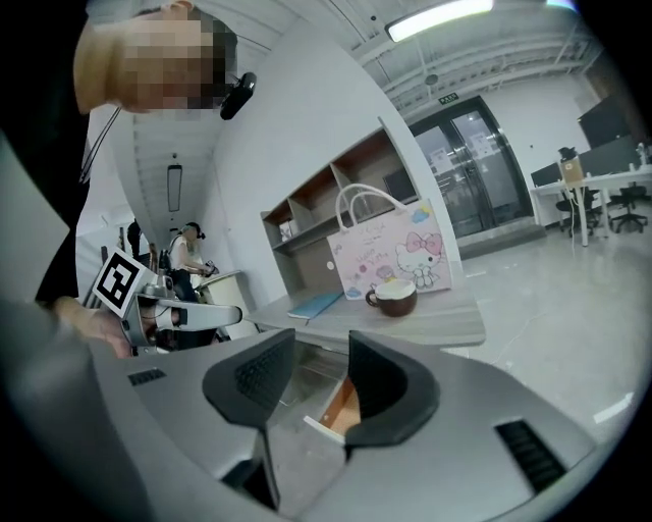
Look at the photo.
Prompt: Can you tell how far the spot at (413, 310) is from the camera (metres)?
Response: ~0.333 m

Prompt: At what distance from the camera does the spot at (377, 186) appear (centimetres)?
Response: ~61.3 cm

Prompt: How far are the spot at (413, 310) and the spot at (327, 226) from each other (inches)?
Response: ~22.9 in

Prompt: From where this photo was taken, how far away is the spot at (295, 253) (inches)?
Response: ~41.2 in

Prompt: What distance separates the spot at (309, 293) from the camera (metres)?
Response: ~0.879 m

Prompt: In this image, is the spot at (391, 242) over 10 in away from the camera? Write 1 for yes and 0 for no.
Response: 1

